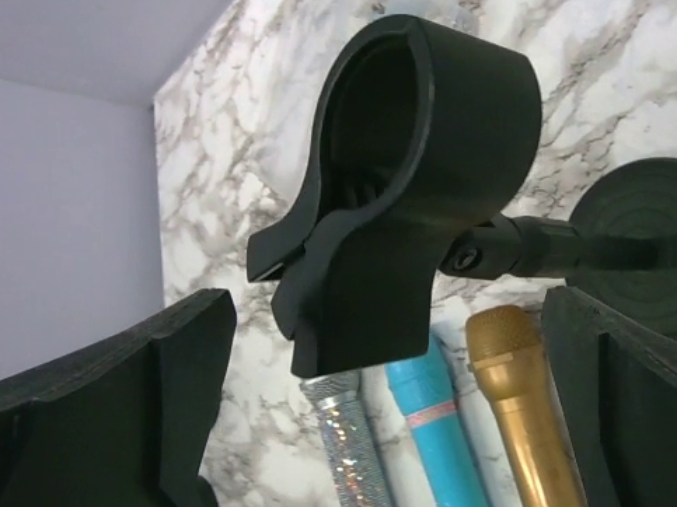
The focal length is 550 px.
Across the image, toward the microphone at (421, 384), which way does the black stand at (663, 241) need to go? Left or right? left
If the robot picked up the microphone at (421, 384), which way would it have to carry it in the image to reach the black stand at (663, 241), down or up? up
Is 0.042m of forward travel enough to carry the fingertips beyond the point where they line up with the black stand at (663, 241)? no
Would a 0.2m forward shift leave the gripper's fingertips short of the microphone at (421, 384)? no
